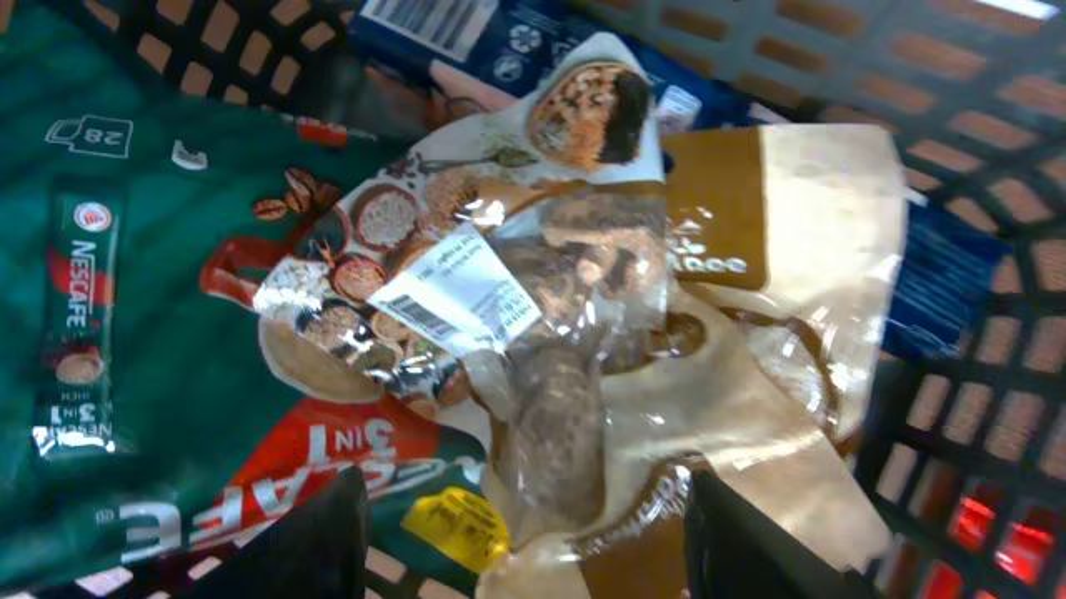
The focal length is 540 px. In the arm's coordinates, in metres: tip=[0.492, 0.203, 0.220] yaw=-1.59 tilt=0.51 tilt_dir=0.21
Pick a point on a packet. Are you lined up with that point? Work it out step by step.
Packet: at (787, 193)
Going straight down, the gripper lands at: (561, 417)
Error right in the image ≈ 0.079 m
Error up in the image ≈ 0.080 m
Image right, in the arm's axes = (cos(yaw), sin(yaw)) = (cos(-1.59), sin(-1.59)) = (-0.019, -1.000)
Image up, in the arm's axes = (-sin(yaw), cos(yaw)) = (1.000, -0.019)
Move = error right × image right + error up × image up = 0.079 × (-0.019, -1.000) + 0.080 × (1.000, -0.019) = (0.078, -0.081) m
Target = tip + move = (0.492, 0.203) + (0.078, -0.081) = (0.570, 0.122) m
Length of the move = √(0.078² + (-0.081)²) = 0.112 m
Lined up (within 0.02 m)? 0.112 ≥ 0.02, so no
